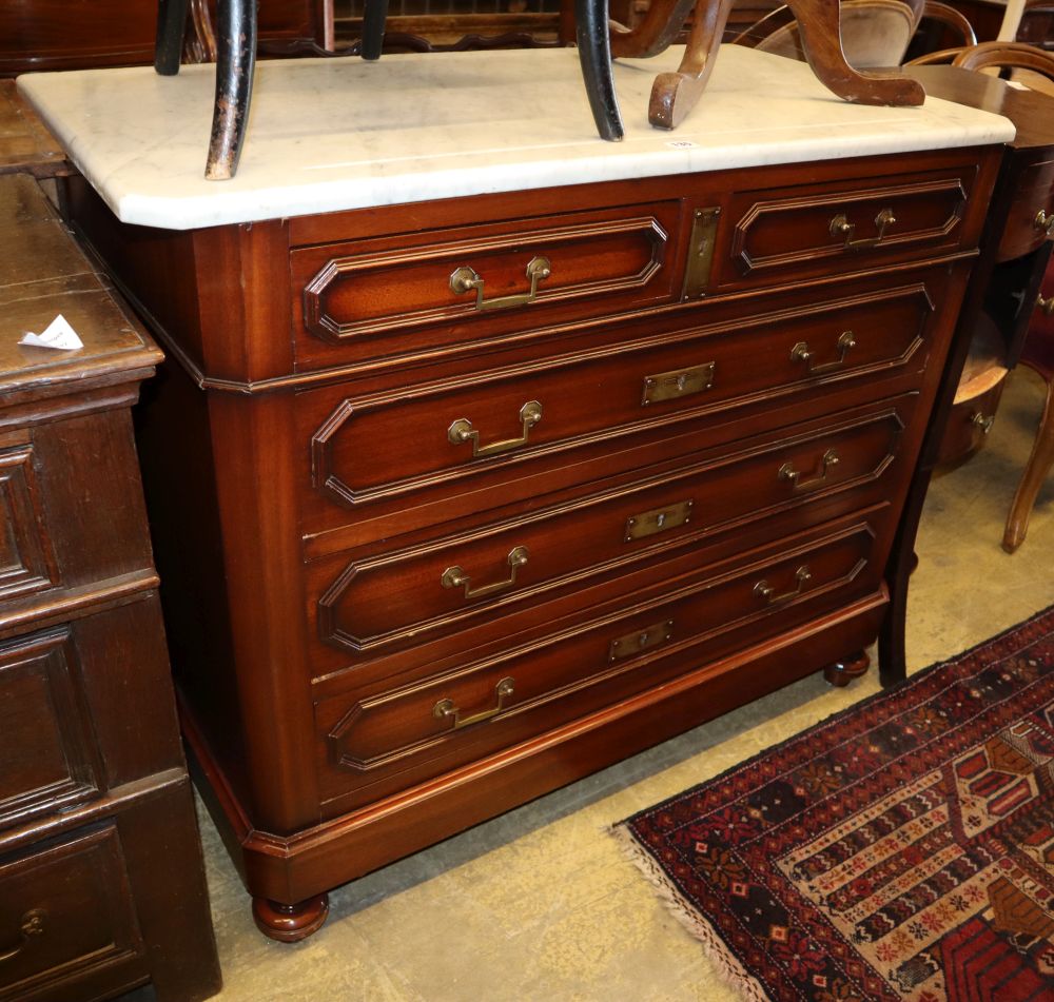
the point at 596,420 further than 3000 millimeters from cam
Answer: no
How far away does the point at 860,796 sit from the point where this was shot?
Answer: 265.4 centimeters
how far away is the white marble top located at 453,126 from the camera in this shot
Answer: 197.8 centimeters
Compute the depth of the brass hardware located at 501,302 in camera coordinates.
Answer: 194.1 centimeters
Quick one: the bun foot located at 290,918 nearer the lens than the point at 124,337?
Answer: no
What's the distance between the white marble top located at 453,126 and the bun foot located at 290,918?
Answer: 115.7 centimeters
